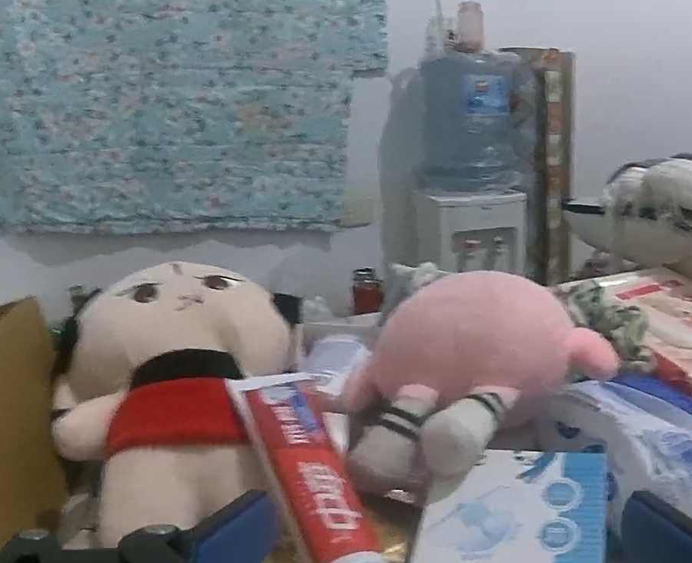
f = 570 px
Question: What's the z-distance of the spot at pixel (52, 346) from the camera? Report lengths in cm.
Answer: 32.5 centimeters

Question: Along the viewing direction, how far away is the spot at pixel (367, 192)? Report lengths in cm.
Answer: 173.4 centimeters

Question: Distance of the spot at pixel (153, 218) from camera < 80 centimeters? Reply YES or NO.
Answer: NO

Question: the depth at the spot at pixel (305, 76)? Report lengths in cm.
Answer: 162.4 centimeters

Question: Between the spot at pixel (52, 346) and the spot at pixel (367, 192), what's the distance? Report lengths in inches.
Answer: 57.5 inches

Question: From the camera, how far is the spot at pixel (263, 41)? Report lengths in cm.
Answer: 157.8 centimeters

